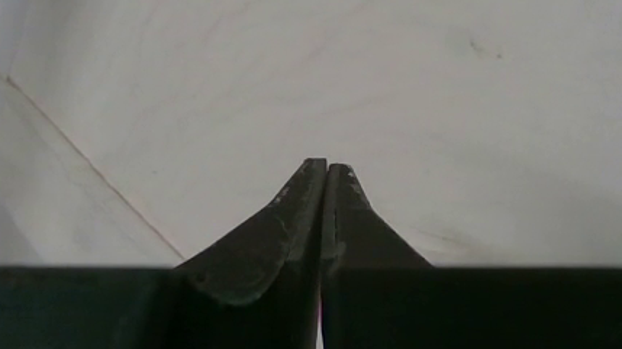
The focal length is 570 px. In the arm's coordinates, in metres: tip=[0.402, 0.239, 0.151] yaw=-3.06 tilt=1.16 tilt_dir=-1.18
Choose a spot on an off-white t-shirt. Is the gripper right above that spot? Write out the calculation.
Off-white t-shirt: pixel (435, 6)
Spot straight below the gripper: (507, 196)
Gap right in the picture: about -0.031 m
Gap up in the picture: about 0.096 m
Picture right, in the arm's axes = (cos(yaw), sin(yaw)) = (cos(-3.06), sin(-3.06)) = (-0.997, -0.082)
Picture up, in the arm's axes = (-sin(yaw), cos(yaw)) = (0.082, -0.997)
Move = gap right * picture right + gap up * picture up = -0.031 * (-0.997, -0.082) + 0.096 * (0.082, -0.997) = (0.039, -0.093) m
Goal = tip + move = (0.402, 0.239) + (0.039, -0.093) = (0.441, 0.146) m
Distance to move = sqrt(0.039^2 + (-0.093)^2) = 0.101 m
Lined up (within 0.02 m)? 0.101 >= 0.02, so no
